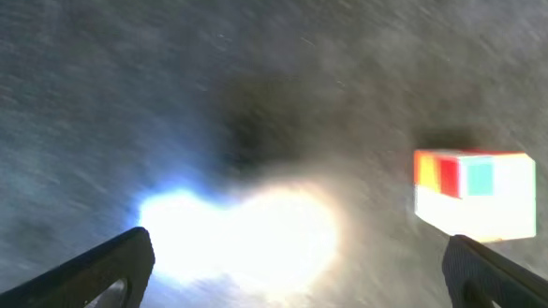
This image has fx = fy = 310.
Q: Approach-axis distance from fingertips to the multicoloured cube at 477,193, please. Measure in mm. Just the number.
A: 74
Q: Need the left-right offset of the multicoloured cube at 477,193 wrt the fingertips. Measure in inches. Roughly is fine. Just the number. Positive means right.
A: 4
